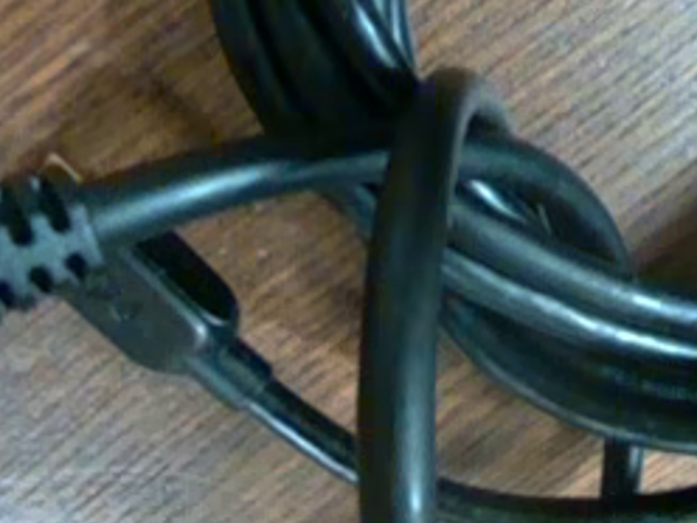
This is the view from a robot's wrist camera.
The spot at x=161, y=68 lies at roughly 0.111m from the camera.
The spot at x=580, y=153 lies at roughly 0.117m from the camera.
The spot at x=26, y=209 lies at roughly 0.068m from the camera.
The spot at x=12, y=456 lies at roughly 0.124m from the camera.
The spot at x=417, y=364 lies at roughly 0.069m from the camera.
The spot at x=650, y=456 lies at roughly 0.131m from the camera.
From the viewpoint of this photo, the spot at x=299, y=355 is 0.123m away.
